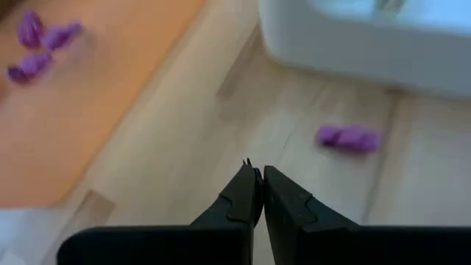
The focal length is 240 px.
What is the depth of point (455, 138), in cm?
14.8
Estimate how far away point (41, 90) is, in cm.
19.0
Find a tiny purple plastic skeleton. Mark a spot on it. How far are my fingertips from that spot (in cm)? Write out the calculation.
Where the fingertips would meet: at (259, 176), depth ≈ 11.0 cm
Tiny purple plastic skeleton: at (352, 138), depth ≈ 13.9 cm
Forward = object depth - fingertip depth = 13.9 - 11.0 = 2.9 cm
Right of the fingertips ≈ 5.7 cm
Down from the fingertips ≈ -1.7 cm
Total distance = sqrt(forward^2 + right^2 + down^2) = sqrt(2.9^2 + 5.7^2 + (-1.7)^2) = 6.6 cm
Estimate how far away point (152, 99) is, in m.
0.178
